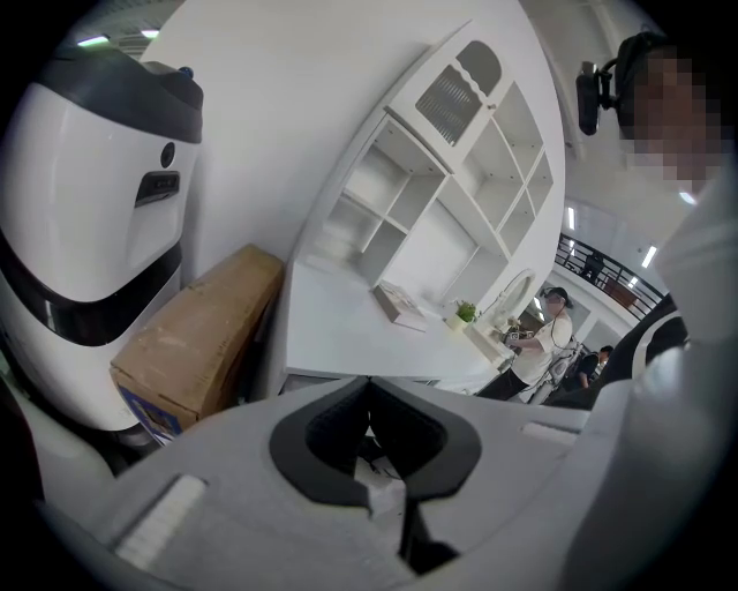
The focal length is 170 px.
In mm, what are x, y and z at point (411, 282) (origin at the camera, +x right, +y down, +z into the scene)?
(249, -63, 1028)

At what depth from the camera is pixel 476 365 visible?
0.661 m

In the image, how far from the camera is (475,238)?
3.140 ft

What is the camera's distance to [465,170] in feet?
2.436

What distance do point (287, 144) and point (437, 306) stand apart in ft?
3.863

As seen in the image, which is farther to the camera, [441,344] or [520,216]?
[520,216]

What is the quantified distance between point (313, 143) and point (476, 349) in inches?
49.68

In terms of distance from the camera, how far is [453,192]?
61.6 centimetres

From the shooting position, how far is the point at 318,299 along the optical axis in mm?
410

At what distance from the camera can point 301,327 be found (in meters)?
0.300

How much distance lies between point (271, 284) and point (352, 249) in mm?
417

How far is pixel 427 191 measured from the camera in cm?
56.2

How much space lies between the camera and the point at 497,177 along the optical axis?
71.8 centimetres

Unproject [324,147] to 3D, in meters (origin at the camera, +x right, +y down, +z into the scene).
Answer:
(-0.169, -0.548, 0.529)

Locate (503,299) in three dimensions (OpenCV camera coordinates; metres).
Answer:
(1.408, 0.072, 1.569)

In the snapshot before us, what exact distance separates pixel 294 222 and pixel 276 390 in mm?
612

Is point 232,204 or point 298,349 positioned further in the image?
point 232,204

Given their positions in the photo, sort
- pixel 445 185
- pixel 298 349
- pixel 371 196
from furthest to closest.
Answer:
pixel 371 196, pixel 445 185, pixel 298 349

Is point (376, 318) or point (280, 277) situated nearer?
point (376, 318)

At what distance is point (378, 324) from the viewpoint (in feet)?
1.552

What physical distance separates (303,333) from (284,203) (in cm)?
55.9

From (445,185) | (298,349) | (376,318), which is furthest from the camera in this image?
(445,185)

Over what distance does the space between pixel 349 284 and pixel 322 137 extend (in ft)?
1.862
